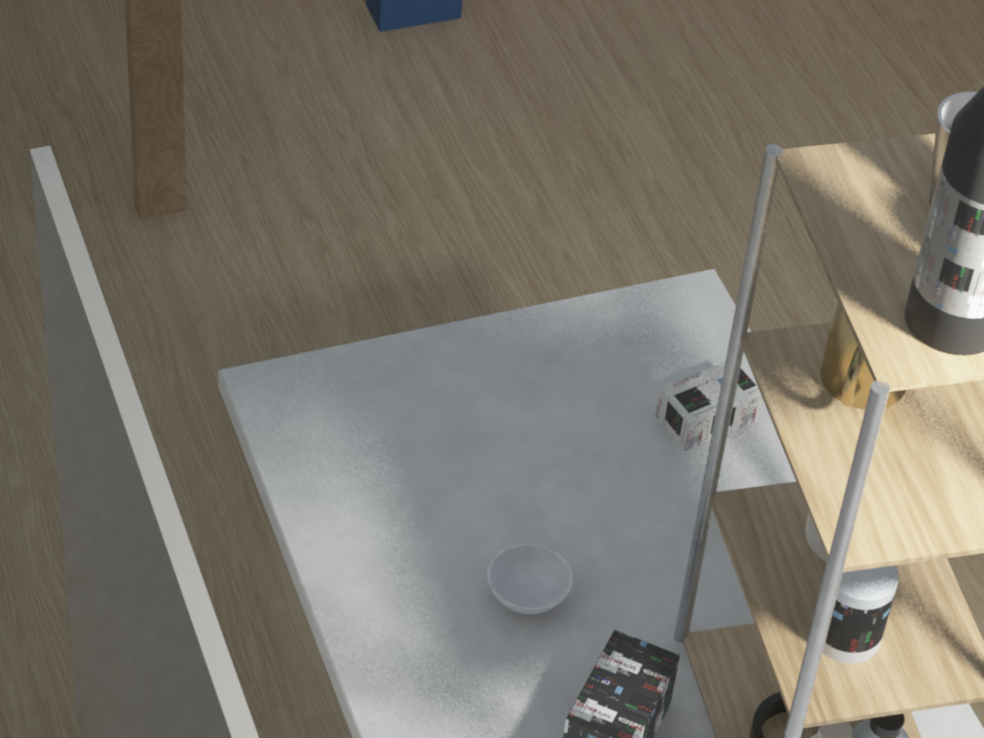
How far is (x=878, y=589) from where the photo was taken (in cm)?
217.7

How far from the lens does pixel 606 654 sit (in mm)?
2405

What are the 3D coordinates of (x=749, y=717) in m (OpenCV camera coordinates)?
(0.247, 0.335, 2.454)

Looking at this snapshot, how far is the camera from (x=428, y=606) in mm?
2530

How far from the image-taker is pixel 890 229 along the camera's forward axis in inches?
79.11

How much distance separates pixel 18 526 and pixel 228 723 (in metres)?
1.43

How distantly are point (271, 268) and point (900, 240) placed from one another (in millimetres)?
1848

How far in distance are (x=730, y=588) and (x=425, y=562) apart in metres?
0.31

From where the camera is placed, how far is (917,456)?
2130 mm

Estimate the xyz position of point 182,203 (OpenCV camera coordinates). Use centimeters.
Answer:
(-46.0, -24.5, 378.9)

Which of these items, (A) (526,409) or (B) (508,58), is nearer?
(A) (526,409)

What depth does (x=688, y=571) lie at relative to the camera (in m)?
2.44

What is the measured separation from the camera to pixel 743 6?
4242 mm

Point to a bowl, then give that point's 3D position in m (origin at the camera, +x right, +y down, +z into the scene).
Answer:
(530, 578), at (0.038, 0.210, 2.558)

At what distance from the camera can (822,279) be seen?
379.4 cm

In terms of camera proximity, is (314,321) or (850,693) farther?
(314,321)

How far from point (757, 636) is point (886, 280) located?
649 mm

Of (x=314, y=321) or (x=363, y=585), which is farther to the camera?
(x=314, y=321)
